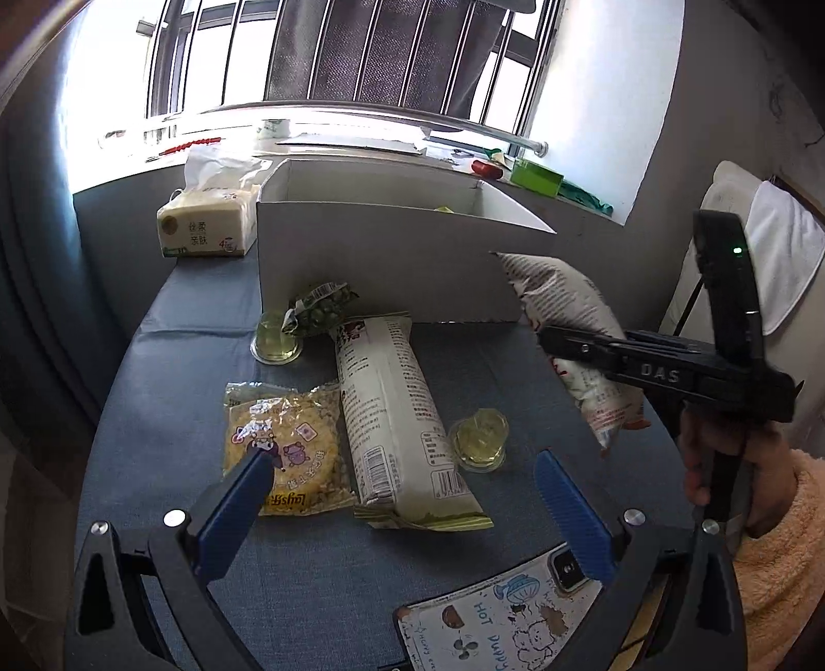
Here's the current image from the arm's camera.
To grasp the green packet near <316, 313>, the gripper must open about 3.1 cm.
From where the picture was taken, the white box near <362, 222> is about 22.7 cm away.
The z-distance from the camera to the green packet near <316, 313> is 23.0 cm.
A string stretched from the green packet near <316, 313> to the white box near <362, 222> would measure 7.8 cm.
